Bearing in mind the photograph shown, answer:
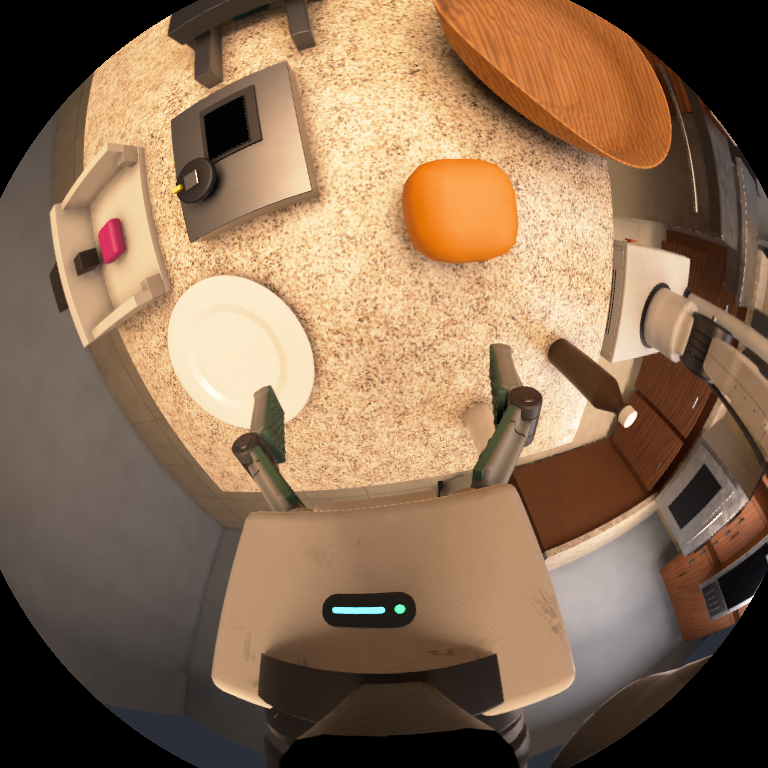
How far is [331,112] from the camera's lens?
213 millimetres

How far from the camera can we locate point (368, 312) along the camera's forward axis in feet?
1.28

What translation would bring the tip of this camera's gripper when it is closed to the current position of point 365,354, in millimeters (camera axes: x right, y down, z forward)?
(-29, -47, 271)

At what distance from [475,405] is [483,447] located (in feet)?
0.33

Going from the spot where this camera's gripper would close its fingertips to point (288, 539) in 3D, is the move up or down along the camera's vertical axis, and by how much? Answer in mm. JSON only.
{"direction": "down", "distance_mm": 41}

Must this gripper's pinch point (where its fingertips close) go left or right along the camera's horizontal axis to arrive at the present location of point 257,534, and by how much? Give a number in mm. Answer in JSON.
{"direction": "left", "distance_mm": 31}

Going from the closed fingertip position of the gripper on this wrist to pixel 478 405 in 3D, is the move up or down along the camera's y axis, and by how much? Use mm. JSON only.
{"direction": "down", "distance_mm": 44}

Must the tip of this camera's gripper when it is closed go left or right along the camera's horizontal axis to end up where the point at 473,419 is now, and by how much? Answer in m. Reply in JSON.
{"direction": "right", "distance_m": 0.171}

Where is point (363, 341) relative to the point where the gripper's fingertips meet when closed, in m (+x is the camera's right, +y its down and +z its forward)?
(-0.031, -0.067, 0.258)

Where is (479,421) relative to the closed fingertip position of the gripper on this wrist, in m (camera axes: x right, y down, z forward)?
(0.177, 0.071, 0.288)

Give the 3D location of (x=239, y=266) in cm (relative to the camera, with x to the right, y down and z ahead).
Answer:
(-23.0, -18.7, 33.4)

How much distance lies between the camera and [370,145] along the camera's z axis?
24.9cm

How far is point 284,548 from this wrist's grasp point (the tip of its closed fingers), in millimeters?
118

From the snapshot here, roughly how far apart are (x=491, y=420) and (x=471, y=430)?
4.3 cm

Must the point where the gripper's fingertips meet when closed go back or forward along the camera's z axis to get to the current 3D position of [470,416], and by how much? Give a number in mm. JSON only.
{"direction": "forward", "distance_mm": 315}

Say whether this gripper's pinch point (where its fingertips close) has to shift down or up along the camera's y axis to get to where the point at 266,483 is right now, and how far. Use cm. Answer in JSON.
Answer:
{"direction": "down", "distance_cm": 4.4}

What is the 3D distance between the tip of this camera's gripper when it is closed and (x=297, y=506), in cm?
9.3

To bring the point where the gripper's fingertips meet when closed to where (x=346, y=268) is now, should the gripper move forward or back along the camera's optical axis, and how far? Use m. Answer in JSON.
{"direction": "forward", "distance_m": 0.193}

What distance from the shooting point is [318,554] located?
49 mm

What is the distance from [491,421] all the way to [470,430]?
4.6 cm
